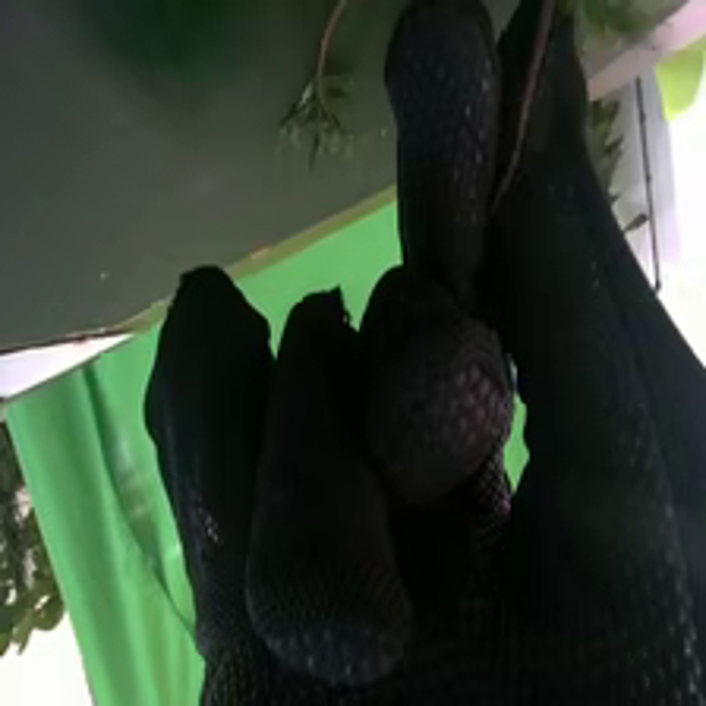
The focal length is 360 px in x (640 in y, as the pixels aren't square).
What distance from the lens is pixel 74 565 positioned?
118.4cm

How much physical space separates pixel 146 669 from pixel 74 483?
437 millimetres

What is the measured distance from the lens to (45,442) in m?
1.162

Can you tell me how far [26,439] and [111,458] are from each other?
9.70 inches

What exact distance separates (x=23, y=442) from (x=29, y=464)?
0.044m

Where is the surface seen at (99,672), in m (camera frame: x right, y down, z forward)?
(-0.878, 0.619, 1.205)

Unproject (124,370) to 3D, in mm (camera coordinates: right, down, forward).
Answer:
(-803, 38, 1224)

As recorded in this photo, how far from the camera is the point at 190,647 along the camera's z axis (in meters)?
1.273

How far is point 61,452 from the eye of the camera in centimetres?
117.3

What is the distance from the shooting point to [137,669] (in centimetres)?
123.3

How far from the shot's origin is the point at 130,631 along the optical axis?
1.228 metres

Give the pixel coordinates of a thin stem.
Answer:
(527, 111)

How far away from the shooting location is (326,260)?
1.134m

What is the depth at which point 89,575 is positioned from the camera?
3.927ft
